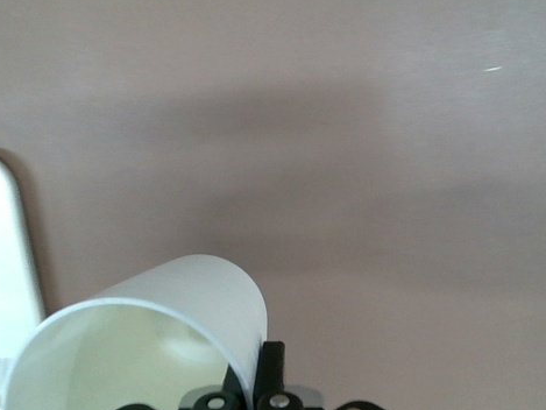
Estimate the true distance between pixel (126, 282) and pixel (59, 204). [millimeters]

228 mm

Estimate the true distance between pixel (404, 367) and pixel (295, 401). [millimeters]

224 mm

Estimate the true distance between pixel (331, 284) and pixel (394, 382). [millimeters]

85 mm

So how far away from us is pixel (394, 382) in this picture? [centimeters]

31.9 cm

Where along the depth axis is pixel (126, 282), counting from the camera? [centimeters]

14.8 cm

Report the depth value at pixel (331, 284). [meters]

0.312 m

